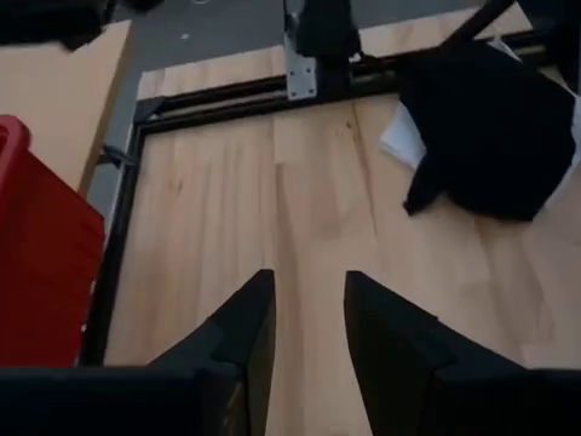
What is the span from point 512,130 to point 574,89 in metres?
0.23

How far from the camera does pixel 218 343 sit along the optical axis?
65 millimetres

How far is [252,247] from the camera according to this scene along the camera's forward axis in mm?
582

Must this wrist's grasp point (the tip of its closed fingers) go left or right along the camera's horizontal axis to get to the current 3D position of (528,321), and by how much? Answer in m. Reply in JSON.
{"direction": "right", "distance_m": 0.272}

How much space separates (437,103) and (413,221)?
0.530ft

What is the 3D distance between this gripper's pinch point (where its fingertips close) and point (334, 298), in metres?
0.42

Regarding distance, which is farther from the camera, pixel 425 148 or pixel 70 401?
pixel 425 148

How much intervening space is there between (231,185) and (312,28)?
271 millimetres

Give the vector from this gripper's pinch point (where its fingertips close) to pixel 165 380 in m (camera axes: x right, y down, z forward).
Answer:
(-0.020, -0.005, -0.073)

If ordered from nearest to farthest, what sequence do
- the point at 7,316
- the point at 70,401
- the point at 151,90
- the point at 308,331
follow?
the point at 70,401 → the point at 7,316 → the point at 308,331 → the point at 151,90

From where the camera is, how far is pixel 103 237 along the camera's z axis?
1.939 feet

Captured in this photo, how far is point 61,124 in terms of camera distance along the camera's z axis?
2.466 feet

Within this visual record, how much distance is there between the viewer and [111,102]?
78.2cm

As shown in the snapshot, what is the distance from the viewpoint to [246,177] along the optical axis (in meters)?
0.65

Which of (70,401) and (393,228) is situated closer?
(70,401)

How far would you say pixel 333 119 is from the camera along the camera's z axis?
683 millimetres

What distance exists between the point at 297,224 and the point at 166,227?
0.21 meters

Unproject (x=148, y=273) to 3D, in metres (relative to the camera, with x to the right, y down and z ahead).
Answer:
(-0.217, 0.084, 0.593)

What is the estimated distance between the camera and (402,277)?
0.52 meters

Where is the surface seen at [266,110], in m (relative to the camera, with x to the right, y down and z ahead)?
(-0.044, -0.196, 0.720)

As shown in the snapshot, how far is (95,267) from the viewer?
56.3cm

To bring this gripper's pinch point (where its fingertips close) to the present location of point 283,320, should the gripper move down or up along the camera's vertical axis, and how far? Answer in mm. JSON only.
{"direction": "down", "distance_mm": 115}

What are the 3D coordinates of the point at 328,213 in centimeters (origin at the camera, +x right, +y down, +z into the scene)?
(5.6, -0.6, 58.8)

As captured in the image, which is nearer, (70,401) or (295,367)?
(70,401)

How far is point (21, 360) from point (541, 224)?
647mm

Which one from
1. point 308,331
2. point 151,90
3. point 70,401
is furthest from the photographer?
point 151,90

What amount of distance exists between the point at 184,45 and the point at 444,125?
2.21 m
